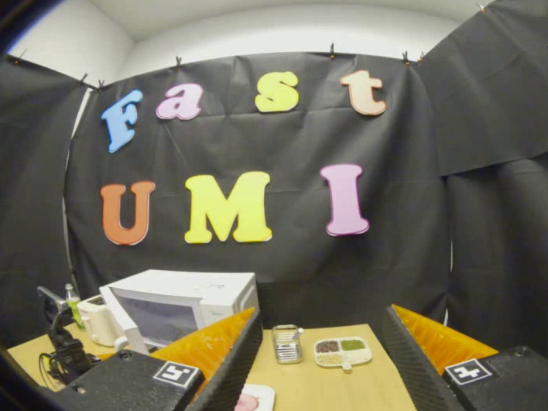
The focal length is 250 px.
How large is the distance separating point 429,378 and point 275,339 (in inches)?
25.93

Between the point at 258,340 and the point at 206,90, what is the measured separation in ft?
3.884

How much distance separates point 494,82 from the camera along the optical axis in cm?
47.5

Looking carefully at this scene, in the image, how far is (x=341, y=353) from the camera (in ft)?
1.859

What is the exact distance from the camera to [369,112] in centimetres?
94.5

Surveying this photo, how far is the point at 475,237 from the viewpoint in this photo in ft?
2.263

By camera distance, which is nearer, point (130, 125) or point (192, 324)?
point (192, 324)

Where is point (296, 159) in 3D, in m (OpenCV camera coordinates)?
(0.084, -0.209, 0.969)

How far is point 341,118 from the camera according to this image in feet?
3.115

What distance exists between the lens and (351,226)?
0.894m

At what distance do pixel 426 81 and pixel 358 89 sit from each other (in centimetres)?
35.5

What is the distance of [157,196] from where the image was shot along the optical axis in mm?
978

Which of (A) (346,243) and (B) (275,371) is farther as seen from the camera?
(A) (346,243)

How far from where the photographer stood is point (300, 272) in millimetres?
897

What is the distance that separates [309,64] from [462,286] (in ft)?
4.319

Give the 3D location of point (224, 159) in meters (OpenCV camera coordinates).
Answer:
(-0.204, -0.214, 0.988)

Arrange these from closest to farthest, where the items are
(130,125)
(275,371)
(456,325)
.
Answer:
(275,371) → (456,325) → (130,125)

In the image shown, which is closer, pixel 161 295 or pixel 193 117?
pixel 161 295

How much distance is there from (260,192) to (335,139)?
38.5 centimetres

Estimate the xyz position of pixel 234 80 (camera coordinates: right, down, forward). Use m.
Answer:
(-0.206, -0.651, 1.013)

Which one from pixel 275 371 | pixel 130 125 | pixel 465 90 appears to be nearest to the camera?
pixel 275 371

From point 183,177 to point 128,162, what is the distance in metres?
0.318

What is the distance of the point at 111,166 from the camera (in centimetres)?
100.4
